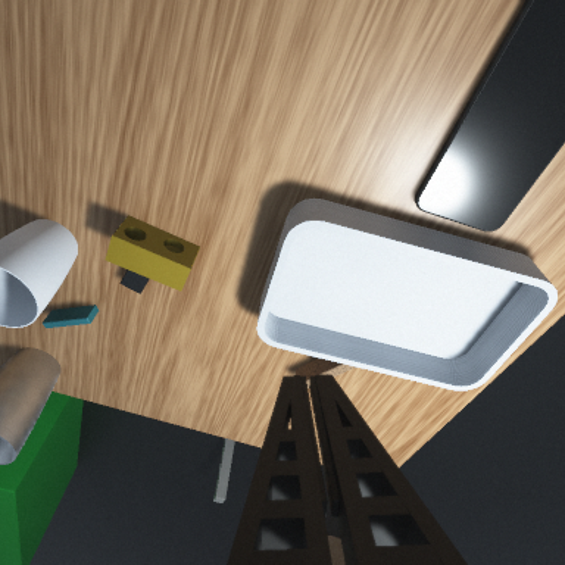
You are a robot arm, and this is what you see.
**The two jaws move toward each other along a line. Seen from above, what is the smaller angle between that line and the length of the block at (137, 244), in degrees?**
27

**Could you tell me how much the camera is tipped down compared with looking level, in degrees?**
54

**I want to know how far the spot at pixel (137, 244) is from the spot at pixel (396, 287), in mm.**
233

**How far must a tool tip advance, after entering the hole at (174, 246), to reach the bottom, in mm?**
7

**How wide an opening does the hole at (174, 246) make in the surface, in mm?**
19

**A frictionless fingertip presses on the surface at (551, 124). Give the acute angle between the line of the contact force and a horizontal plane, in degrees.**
90

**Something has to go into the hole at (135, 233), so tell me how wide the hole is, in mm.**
19

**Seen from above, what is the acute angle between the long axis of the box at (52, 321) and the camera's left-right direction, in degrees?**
10

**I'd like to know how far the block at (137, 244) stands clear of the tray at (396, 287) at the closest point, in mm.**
67

